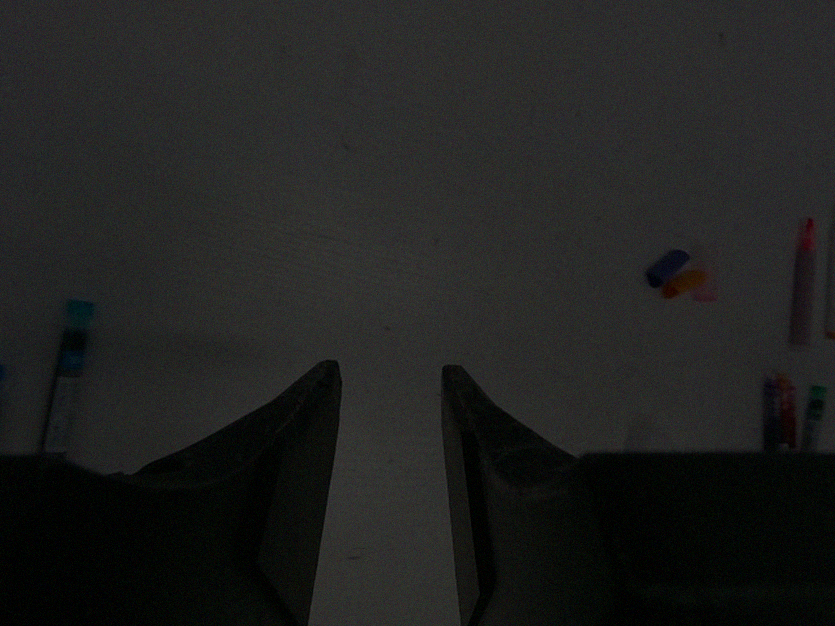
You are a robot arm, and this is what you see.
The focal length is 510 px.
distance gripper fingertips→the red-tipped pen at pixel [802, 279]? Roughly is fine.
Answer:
41 centimetres
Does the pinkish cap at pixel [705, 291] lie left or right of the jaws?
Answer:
right
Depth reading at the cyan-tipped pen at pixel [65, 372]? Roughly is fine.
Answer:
20 centimetres
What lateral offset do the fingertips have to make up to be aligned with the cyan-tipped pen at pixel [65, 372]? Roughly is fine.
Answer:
13 centimetres left
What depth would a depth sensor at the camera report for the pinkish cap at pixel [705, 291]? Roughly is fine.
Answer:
35 centimetres
